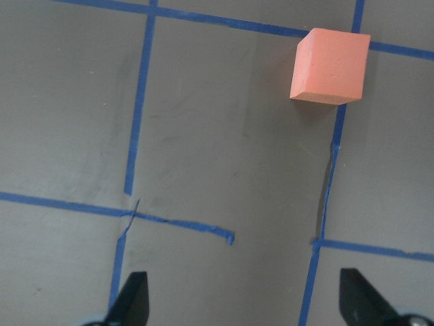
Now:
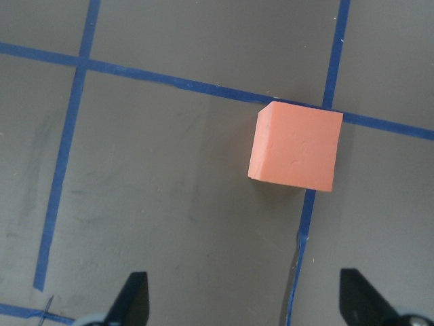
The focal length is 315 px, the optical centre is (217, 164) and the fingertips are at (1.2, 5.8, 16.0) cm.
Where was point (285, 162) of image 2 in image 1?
[324, 77]
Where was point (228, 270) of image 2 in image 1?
[275, 175]
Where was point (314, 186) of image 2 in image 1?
[348, 94]
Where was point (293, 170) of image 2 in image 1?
[331, 83]
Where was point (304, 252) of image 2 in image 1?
[337, 159]
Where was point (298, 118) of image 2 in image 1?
[334, 40]
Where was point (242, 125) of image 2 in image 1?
[284, 56]
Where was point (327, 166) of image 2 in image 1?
[358, 78]
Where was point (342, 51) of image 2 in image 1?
out of view
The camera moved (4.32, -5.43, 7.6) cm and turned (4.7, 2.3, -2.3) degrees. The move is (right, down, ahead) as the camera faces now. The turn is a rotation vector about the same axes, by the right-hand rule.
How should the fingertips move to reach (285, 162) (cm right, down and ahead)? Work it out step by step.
Same point in image 1: (324, 77)
Lens distortion: small
With the camera's turn undone = (324, 77) rotated by (-4.7, -2.3, 2.3) degrees = (311, 109)
Parallax in y = 109 − 162 = -53 px
Pixels from centre = 109 − 164 = -55 px
Depth = (focal length × move down − pixels from centre × move ahead) ÷ parallax = (315 × (-5.43) − (-55) × 7.6) ÷ (-53) = (-1710.45 − (-418)) ÷ (-53) = -1292.45 ÷ (-53) = 24.4 cm
Right of the camera = (x − centre x) × depth ÷ focal length = (285 − 217) × 24.4 ÷ 315 = 5.3 cm
Down from the camera = (y − centre y) × depth ÷ focal length = (162 − 164) × 24.4 ÷ 315 = -0.2 cm
Offset = (right, down, depth) − fingertips = (5.3, -0.2, 24.4) − (1.2, 5.8, 16.0) = (4.1, -6.0, 8.4) cm
Is that point where the fingertips would close? no
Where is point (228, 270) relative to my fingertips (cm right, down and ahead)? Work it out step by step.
Same point in image 1: (275, 175)
Lens distortion: small
With the camera's turn undone = (275, 175) rotated by (-4.7, -2.3, 2.3) degrees = (261, 203)
Parallax in y = 203 − 270 = -67 px
Pixels from centre = 203 − 164 = 39 px
Depth = (focal length × move down − pixels from centre × move ahead) ÷ parallax = (315 × (-5.43) − 39 × 7.6) ÷ (-67) = (-1710.45 − 296.4) ÷ (-67) = -2006.85 ÷ (-67) = 30.0 cm
Right of the camera = (x − centre x) × depth ÷ focal length = (228 − 217) × 30.0 ÷ 315 = 1.0 cm
Down from the camera = (y − centre y) × depth ÷ focal length = (270 − 164) × 30.0 ÷ 315 = 10.1 cm
Offset = (right, down, depth) − fingertips = (1.0, 10.1, 30.0) − (1.2, 5.8, 16.0) = (-0.2, 4.3, 14.0) cm
Is that point where the fingertips would close? no
